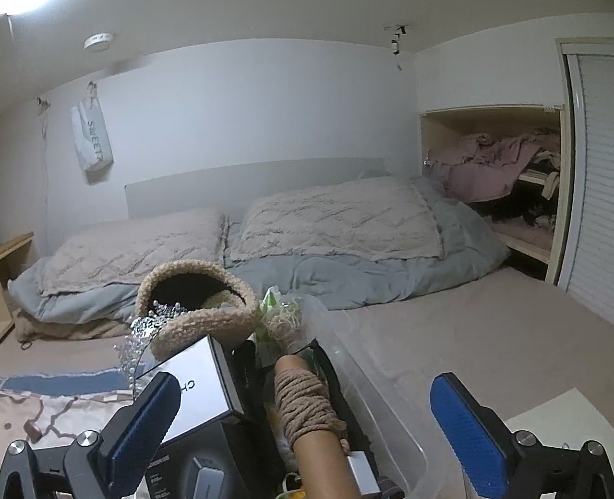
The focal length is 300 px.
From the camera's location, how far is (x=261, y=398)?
278 millimetres

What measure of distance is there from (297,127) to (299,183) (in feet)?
0.822

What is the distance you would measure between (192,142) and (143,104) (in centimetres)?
29.4

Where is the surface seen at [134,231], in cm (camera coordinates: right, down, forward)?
(-59.0, -8.0, 89.5)

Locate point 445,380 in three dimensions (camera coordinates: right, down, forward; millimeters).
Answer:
(50, 45, 90)

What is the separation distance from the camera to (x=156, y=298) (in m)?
0.328

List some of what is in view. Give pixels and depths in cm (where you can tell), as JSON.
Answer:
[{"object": "silver tiara", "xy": [141, 344], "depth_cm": 25.8}, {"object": "clear plastic bin", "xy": [396, 444]}, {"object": "black charger box", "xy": [204, 488], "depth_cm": 15.7}, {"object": "white Chanel box", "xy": [199, 392], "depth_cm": 22.7}, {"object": "fuzzy beige bag", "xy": [204, 305]}]

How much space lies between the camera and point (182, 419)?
209 mm

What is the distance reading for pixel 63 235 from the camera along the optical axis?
102.3 centimetres

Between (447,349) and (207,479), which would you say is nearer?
(207,479)

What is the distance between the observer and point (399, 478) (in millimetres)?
183

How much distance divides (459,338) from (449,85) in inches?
42.60

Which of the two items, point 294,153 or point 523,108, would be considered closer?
point 523,108

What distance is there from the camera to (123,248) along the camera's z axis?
82.4 cm

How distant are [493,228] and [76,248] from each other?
157.9cm

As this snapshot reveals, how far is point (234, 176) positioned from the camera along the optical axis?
118.5cm

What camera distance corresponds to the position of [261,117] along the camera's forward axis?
115.5 centimetres

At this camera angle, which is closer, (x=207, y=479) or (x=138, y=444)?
(x=138, y=444)
